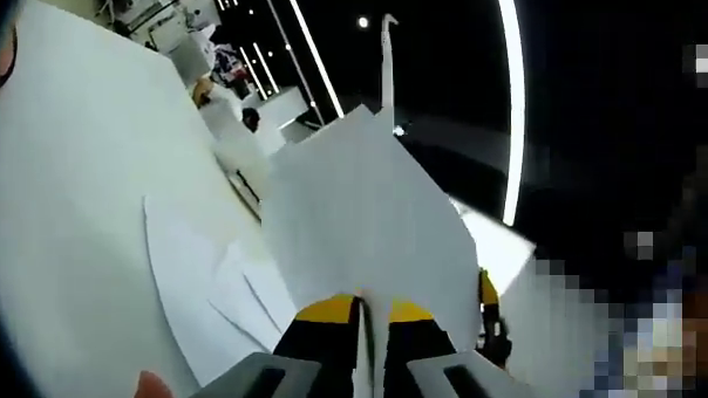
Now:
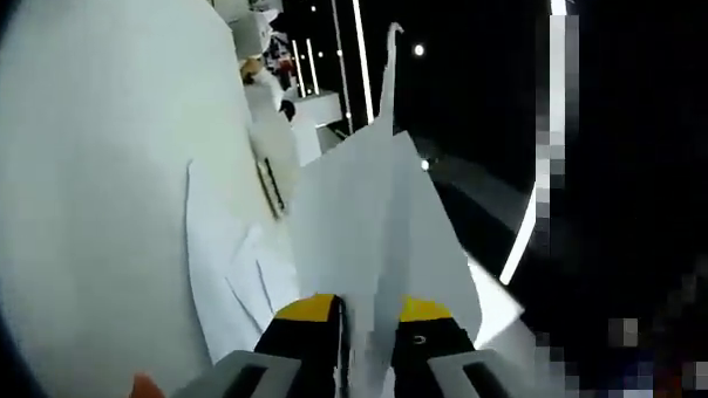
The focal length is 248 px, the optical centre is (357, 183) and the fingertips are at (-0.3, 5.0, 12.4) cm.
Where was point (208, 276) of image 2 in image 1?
[185, 303]
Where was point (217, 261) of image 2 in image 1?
[193, 286]
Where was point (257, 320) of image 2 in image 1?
[253, 333]
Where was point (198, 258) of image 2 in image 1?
[170, 288]
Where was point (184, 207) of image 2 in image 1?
[146, 245]
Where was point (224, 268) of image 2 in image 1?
[204, 291]
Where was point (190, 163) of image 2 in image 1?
[144, 200]
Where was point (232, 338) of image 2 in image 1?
[225, 357]
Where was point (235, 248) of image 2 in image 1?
[213, 269]
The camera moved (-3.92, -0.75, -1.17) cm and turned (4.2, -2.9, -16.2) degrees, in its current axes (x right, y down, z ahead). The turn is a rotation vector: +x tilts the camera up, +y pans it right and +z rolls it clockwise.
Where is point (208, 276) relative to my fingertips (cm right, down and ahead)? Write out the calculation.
Match in image 1: (185, 303)
Lens distortion: too large to triangulate
Depth: about 16.6 cm
Right of the camera: about -12.3 cm
Down from the camera: about 7.7 cm
From the fingertips = (right, down, depth) - fingertips = (-12.3, 7.7, 16.6) - (-0.3, 5.0, 12.4) = (-12.0, 2.7, 4.2) cm
Between the fingers? no
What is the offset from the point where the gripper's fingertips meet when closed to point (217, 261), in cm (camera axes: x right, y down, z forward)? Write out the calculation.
Match in image 1: (193, 286)
Lens distortion: too large to triangulate
Depth: about 19.9 cm
Right of the camera: about -13.3 cm
Down from the camera: about 7.4 cm
From the fingertips = (right, down, depth) - fingertips = (-13.3, 7.4, 19.9) - (-0.3, 5.0, 12.4) = (-13.0, 2.4, 7.5) cm
Between the fingers? no
